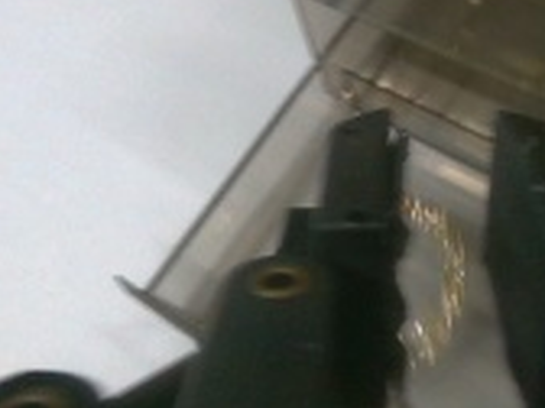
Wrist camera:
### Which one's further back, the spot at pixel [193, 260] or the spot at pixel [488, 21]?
the spot at pixel [193, 260]

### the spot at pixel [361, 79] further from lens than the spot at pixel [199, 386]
yes

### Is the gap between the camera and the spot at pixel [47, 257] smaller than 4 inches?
no

